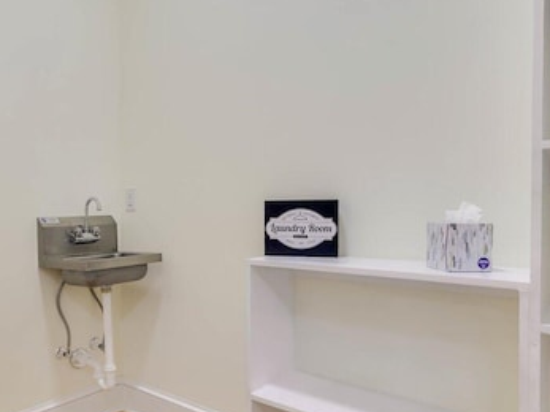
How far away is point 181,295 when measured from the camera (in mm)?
2060

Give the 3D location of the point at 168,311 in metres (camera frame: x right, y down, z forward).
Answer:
(-0.53, 0.52, 2.10)

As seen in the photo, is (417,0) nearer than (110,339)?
Yes

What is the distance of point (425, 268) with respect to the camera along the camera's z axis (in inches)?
52.7

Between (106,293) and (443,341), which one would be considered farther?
(106,293)

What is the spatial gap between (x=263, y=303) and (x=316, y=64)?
0.89 metres

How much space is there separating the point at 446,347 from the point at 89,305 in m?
1.59

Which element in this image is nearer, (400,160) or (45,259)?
(400,160)

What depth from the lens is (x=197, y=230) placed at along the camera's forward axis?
201 cm

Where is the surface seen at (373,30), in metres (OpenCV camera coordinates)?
(0.31, -0.58, 1.61)

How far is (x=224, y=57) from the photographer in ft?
6.31

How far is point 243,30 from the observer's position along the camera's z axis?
1.87m

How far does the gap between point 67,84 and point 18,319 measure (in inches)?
44.4

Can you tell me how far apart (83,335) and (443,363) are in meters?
1.59

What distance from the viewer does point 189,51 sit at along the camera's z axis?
2.03 m

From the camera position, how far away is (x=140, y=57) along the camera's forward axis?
2206 millimetres

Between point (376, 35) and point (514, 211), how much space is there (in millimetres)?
697

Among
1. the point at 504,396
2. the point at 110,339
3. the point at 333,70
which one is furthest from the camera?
the point at 110,339

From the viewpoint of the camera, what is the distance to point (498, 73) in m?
1.42

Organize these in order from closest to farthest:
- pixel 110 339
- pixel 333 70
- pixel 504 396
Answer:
pixel 504 396 → pixel 333 70 → pixel 110 339

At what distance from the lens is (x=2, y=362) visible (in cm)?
173

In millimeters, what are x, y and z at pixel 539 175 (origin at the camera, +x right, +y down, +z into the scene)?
(554, -63, 1107)

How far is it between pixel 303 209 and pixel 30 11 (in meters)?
1.51
